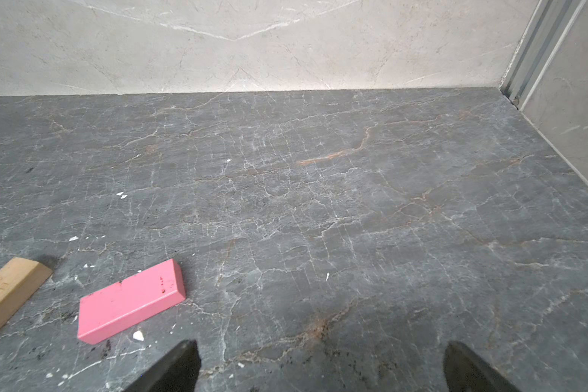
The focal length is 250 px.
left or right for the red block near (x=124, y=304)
left
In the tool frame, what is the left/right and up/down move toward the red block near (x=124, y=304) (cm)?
left by 13.3 cm; down by 3.9 cm
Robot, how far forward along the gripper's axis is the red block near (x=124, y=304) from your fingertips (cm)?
roughly 5.9 cm
